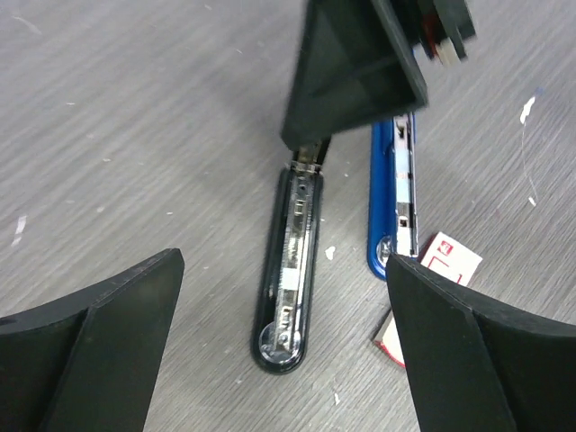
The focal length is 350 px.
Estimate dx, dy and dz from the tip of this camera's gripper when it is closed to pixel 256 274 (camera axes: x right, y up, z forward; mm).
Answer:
(-22, -27, 122)

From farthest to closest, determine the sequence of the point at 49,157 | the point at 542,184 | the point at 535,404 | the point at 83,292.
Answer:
1. the point at 542,184
2. the point at 49,157
3. the point at 83,292
4. the point at 535,404

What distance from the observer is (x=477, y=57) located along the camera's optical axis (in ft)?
1.114

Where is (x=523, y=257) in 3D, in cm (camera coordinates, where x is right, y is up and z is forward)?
(19.6, -3.4, 29.0)

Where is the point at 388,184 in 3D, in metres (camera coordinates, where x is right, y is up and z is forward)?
(0.082, 0.027, 0.286)

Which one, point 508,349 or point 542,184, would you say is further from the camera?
point 542,184

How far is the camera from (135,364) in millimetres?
104

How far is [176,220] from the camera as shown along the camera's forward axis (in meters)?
0.279

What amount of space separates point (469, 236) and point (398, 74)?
0.192 meters

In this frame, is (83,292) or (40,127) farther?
(40,127)

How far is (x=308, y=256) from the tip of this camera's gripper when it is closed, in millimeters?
126

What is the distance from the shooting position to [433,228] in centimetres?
29.1

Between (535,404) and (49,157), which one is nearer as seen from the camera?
(535,404)

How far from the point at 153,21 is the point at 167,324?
306 millimetres

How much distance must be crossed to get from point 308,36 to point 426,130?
202 millimetres

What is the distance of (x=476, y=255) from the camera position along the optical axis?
27.4cm

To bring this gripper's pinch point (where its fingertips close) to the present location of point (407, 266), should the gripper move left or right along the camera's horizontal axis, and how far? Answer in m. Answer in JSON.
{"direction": "right", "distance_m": 0.045}

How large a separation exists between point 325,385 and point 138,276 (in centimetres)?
19.4

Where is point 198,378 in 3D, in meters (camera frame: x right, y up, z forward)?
(-0.064, -0.115, 0.251)

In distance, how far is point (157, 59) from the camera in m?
0.315

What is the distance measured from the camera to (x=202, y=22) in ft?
1.079

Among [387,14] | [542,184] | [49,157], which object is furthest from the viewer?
[542,184]

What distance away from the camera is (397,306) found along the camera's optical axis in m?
0.134

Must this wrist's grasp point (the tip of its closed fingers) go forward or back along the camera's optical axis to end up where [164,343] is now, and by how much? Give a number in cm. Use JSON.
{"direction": "back", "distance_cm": 2.1}

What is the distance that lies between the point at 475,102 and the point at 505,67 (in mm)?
55

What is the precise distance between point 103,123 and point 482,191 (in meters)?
0.329

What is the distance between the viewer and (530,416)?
66mm
